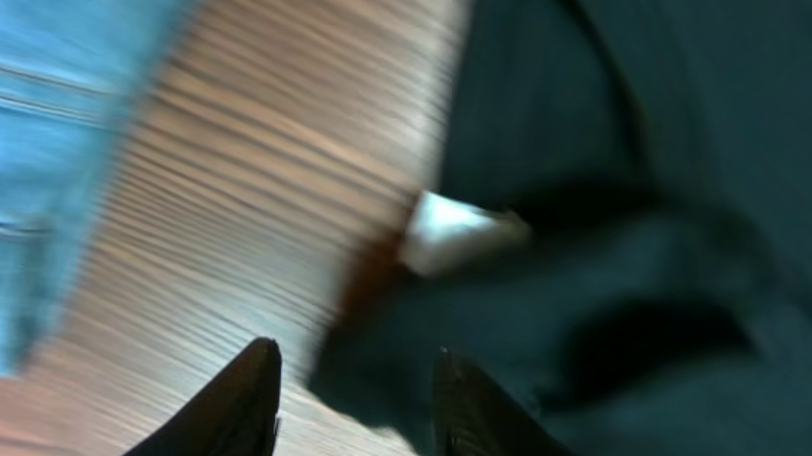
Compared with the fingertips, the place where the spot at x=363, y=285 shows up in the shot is higher.
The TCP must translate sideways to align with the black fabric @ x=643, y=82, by 9.2 cm to the right.
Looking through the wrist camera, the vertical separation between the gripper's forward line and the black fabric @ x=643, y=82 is 3.8 cm up.
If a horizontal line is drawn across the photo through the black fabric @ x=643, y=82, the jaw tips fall below it.
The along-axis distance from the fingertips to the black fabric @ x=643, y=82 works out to 8.1 cm.
